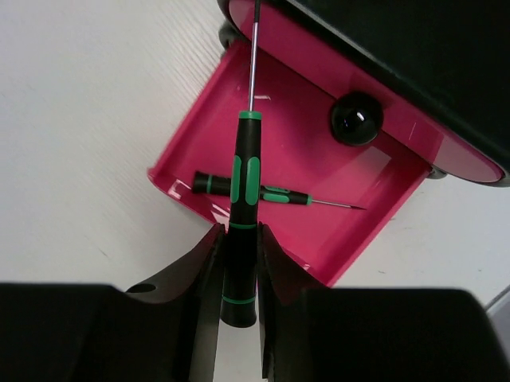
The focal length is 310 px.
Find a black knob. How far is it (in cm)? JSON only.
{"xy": [356, 113], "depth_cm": 16.8}
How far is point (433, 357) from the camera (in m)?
0.030
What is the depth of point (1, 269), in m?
0.315
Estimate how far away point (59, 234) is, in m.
0.316
